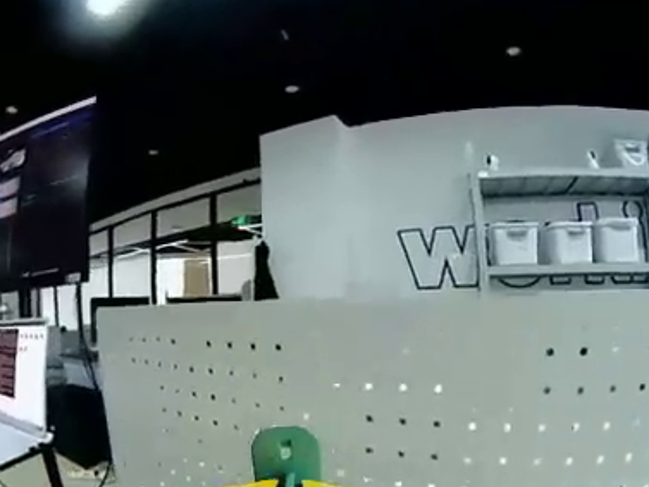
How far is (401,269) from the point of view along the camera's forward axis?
8.928 feet

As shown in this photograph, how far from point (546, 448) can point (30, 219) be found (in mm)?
790

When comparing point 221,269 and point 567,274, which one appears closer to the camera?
point 567,274

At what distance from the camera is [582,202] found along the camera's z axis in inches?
89.56

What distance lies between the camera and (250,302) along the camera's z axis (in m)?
0.300

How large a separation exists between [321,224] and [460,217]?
3.555 ft

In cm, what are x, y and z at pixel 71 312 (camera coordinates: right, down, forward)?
(-364.2, 85.9, 428.5)

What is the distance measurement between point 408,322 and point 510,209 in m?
2.588

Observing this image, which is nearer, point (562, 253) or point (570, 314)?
point (570, 314)

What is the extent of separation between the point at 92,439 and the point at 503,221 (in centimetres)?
333.7

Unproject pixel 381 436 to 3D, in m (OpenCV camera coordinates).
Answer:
(0.045, 0.139, 0.239)

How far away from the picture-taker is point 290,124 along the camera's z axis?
10.355 feet

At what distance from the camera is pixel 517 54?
2.008m

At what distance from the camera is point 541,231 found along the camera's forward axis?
1947 millimetres

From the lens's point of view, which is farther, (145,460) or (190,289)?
(190,289)

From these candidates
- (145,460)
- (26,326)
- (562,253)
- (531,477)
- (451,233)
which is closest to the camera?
(531,477)

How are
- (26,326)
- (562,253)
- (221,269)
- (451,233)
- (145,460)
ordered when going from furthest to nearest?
(221,269) → (451,233) → (562,253) → (26,326) → (145,460)

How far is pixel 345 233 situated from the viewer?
283.2 centimetres

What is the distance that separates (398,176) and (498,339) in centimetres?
270.7

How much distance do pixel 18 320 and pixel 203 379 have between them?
24.72 inches

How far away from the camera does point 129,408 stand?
1.199 feet

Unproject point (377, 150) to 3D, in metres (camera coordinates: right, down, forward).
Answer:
(0.441, -0.766, 2.903)

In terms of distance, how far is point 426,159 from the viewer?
2746 mm
